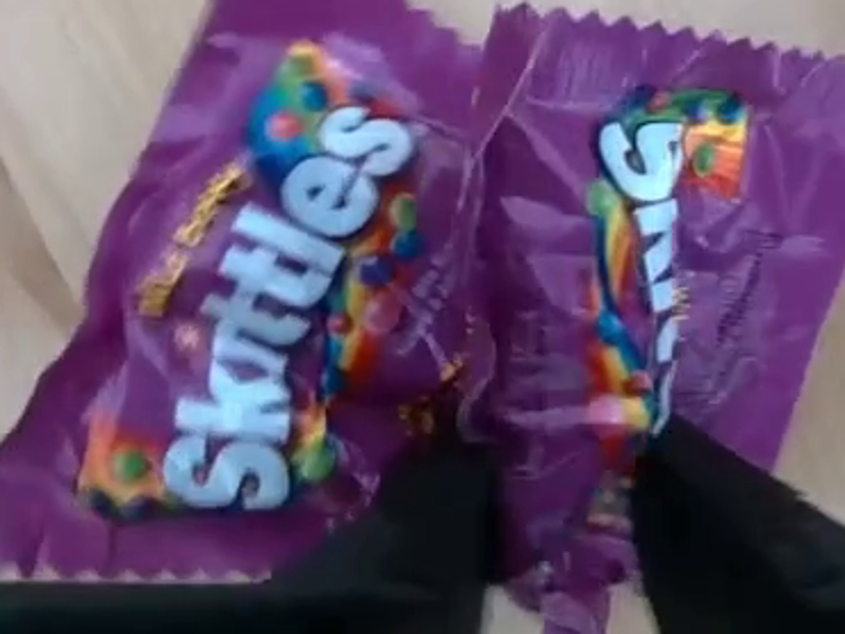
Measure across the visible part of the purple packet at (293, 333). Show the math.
True span ~ 4.3 cm
Edge pixels: (102, 238), (424, 399)
Span in pixels = sqrt((424 - 102)**2 + (399 - 238)**2) = 360 px
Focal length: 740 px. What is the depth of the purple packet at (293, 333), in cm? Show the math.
Distance = focal length * true span / span in pixels = 740 * 4.3 / 360 = 8.8 cm
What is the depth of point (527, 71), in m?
0.079
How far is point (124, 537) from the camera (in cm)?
8.7
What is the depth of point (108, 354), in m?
0.087
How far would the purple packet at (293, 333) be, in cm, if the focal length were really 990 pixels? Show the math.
Distance = focal length * true span / span in pixels = 990 * 4.3 / 360 = 11.8 cm
